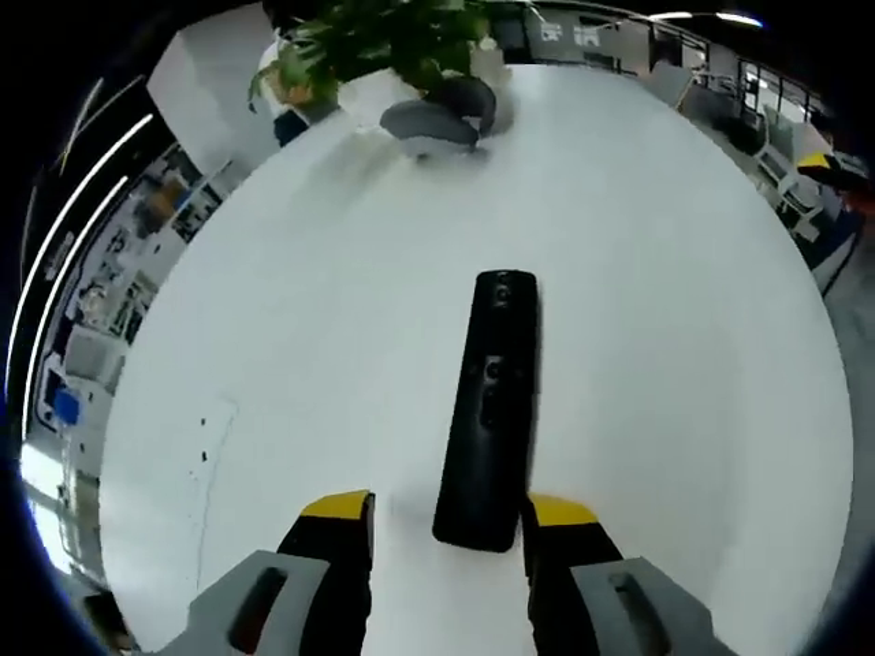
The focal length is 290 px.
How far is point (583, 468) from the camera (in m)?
0.13
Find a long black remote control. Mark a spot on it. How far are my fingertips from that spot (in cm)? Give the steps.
Where the fingertips would meet: at (446, 460), depth ≈ 12.4 cm
Long black remote control: at (481, 498), depth ≈ 11.8 cm
Ahead = object depth − fingertip depth = 11.8 − 12.4 = -0.6 cm
Right of the fingertips ≈ 1.6 cm
Down from the fingertips ≈ 1.7 cm
Straight-line distance = √(ahead² + right² + down²) = √((-0.6)² + 1.6² + 1.7²) = 2.4 cm
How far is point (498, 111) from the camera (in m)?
0.36
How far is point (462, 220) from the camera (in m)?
0.23
